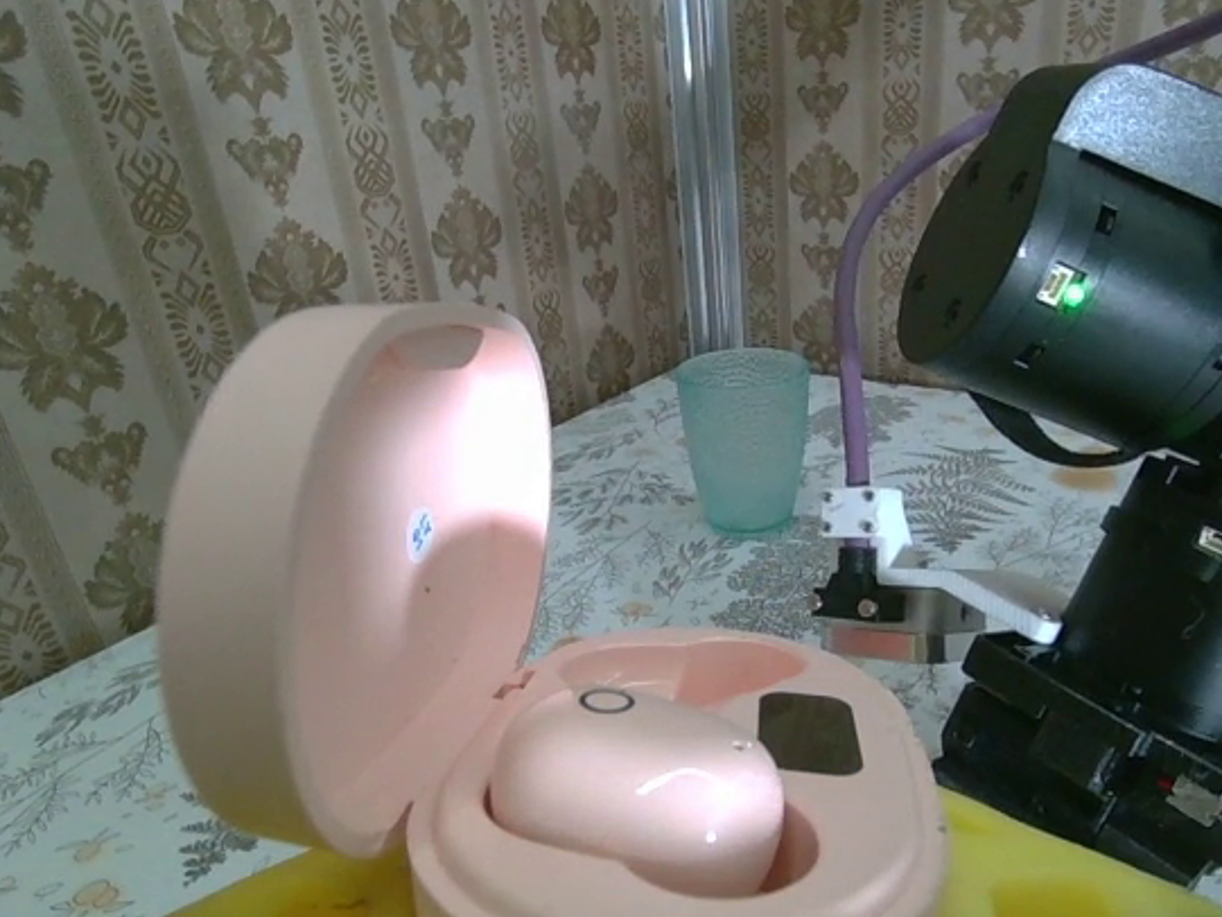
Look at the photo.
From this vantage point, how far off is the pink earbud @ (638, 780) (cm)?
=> 5.8cm
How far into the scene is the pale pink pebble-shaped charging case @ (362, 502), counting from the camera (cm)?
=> 6.9cm
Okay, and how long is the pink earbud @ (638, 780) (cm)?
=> 2.1cm
